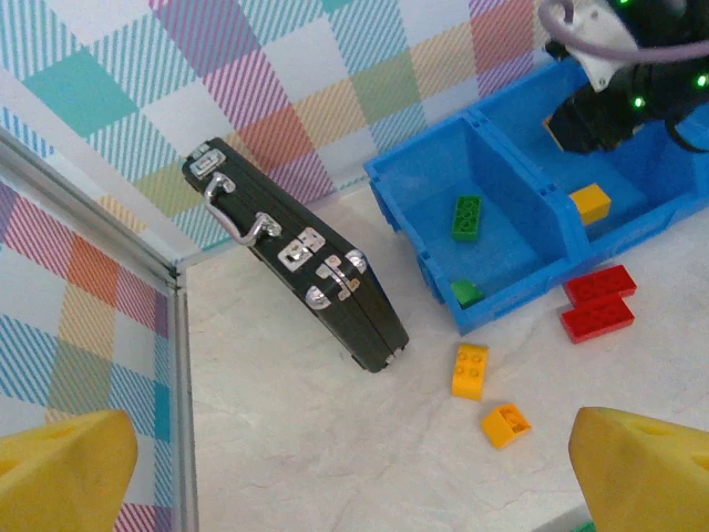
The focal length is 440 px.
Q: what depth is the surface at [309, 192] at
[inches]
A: Approx. 29 in.
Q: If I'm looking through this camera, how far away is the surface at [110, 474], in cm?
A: Approx. 8 cm.
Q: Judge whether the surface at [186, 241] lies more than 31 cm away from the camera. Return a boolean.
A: True
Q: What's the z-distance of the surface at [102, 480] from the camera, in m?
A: Approx. 0.08 m.
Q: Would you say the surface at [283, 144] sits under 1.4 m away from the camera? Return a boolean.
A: True
